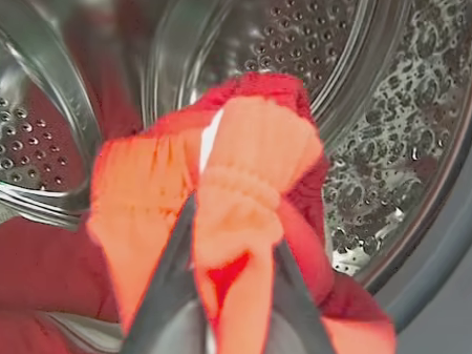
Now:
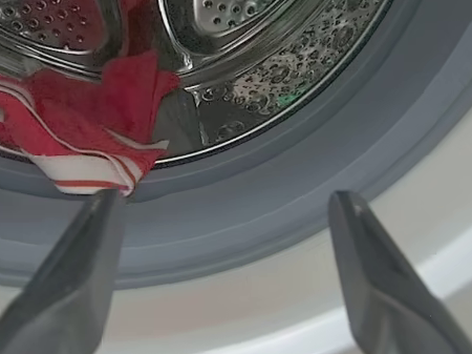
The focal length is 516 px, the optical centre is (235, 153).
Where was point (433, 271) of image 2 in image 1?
out of view
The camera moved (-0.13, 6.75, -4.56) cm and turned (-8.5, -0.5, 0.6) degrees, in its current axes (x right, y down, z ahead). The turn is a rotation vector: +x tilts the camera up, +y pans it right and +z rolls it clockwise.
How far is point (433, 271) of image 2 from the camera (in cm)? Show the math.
Match in image 1: out of view, so can't triangulate
Depth ≈ 25.3 cm
